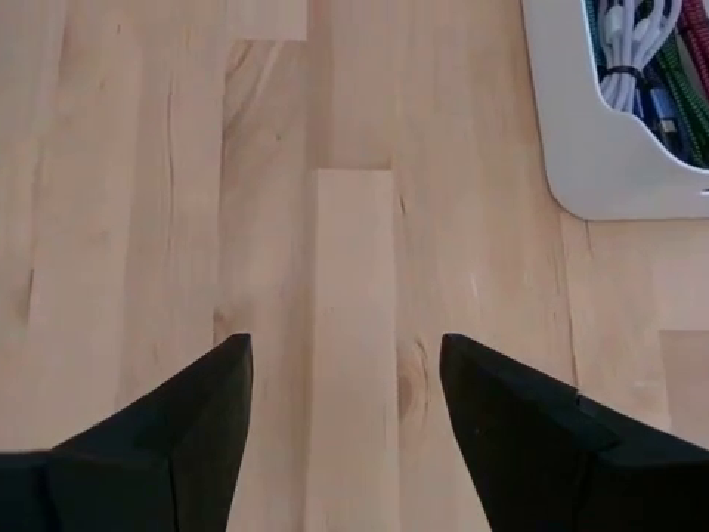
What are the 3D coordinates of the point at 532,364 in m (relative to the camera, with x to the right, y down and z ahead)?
(0.089, 0.050, 0.249)

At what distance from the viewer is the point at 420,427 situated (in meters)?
0.23

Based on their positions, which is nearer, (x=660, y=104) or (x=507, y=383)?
(x=507, y=383)

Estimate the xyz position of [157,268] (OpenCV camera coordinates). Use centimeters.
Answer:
(-10.0, 0.1, 23.4)

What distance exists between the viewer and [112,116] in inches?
9.75

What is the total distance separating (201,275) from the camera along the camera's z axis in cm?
23.6

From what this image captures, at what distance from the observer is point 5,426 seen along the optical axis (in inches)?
8.18

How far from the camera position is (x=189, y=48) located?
26.2 cm

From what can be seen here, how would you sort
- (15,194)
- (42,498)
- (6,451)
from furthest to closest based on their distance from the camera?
(15,194) > (6,451) > (42,498)

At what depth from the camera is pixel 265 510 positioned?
0.710 feet

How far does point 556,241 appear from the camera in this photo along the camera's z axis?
26.5cm

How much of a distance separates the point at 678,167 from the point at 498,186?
0.08m

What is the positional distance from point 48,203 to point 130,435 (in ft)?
0.74

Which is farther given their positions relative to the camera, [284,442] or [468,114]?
[468,114]

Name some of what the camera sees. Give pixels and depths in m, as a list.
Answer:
- tray (638,176): 0.220 m

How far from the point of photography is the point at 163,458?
5.4 centimetres

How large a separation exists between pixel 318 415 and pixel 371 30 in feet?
0.71

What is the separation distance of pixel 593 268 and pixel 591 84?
0.10 meters
